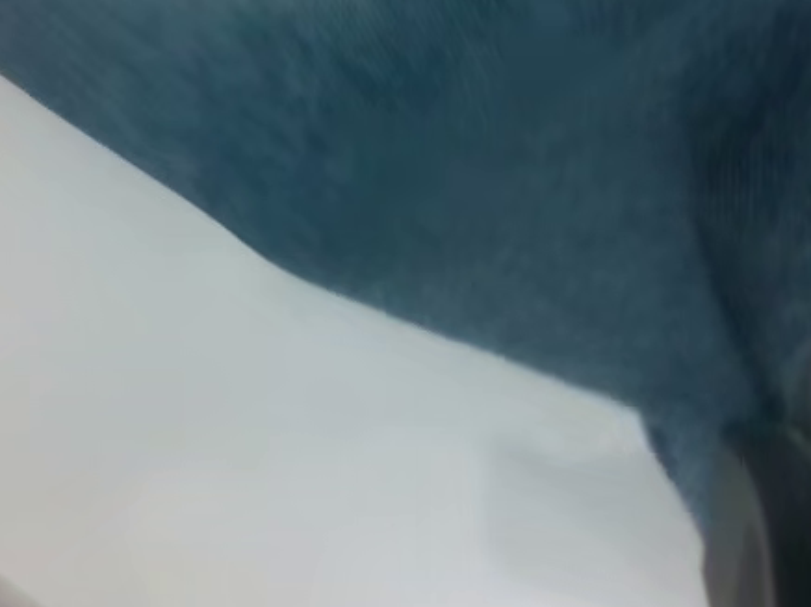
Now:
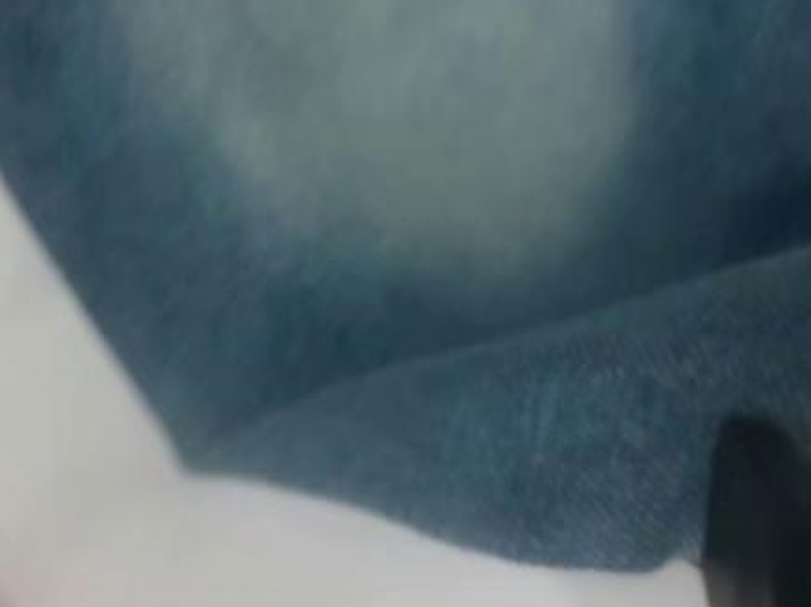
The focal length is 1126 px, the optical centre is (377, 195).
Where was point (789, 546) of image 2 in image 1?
on the gripper
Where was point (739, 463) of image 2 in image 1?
on the gripper
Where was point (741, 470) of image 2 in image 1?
on the gripper
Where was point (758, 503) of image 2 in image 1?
on the gripper
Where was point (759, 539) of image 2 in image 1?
on the gripper
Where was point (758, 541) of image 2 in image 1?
on the gripper
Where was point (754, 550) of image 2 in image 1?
on the gripper
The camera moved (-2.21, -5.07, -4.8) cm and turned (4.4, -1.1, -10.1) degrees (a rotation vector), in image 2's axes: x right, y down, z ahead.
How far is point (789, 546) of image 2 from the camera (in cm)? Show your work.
Match in image 1: it moves with the camera, so can't triangulate
Depth ≈ 9.7 cm
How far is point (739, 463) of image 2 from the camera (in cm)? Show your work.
Match in image 1: it moves with the camera, so can't triangulate
Depth ≈ 11.5 cm
